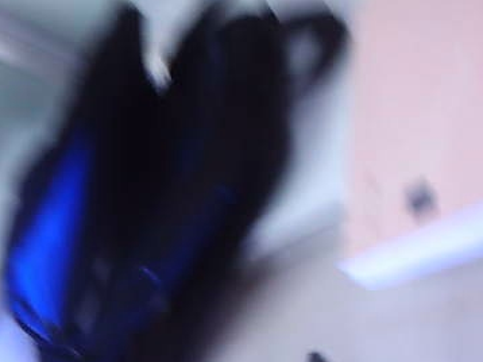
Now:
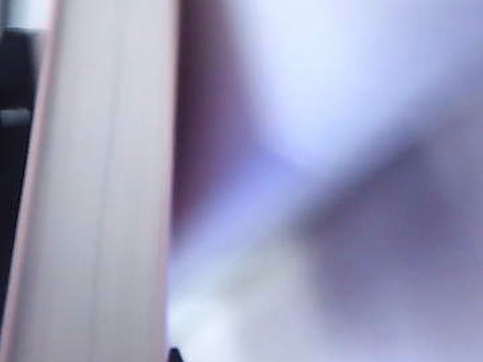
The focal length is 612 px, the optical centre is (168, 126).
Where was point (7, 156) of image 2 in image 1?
[273, 79]
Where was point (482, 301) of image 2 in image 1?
out of view
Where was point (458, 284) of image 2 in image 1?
out of view
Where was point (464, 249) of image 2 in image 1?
out of view
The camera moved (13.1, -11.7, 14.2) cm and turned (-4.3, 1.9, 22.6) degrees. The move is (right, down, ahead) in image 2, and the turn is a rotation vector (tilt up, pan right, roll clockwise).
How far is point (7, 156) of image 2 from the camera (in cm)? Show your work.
Match in image 1: (273, 79)
Lens distortion: small
With the camera's turn undone = (273, 79) rotated by (4.3, -1.9, -22.6) degrees = (219, 1)
Parallax in x = 219 - 7 = 212 px
Pixels from centre = 219 - 168 = 51 px
Depth = (focal length * move right - pixels from centre * move ahead) / parallax = (612 * 13.1 - 51 * 14.2) / 212 = (8017.2 - 724.2) / 212 = 7293 / 212 = 34.4 cm
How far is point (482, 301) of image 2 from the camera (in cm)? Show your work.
Match in image 1: out of view, so can't triangulate
Estimated depth ~ 13.9 cm
